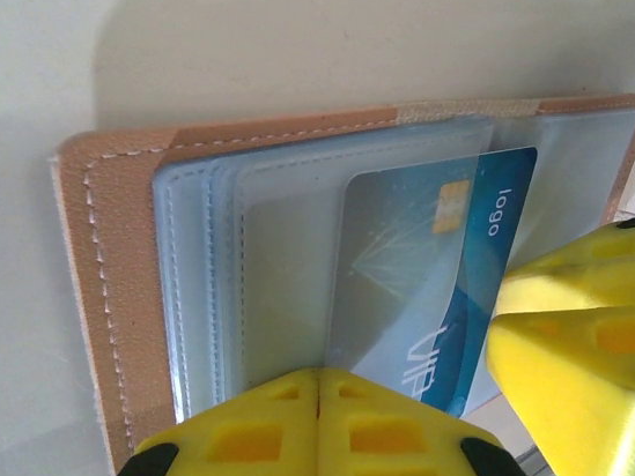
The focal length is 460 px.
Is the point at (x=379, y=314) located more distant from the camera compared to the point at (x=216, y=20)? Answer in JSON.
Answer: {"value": true}
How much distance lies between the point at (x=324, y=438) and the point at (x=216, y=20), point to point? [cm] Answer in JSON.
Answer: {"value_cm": 6.2}
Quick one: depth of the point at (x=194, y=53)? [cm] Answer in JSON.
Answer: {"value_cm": 6.4}
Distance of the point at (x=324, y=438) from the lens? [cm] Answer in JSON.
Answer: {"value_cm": 6.6}
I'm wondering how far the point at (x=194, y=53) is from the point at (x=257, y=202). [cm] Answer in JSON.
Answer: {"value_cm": 2.3}
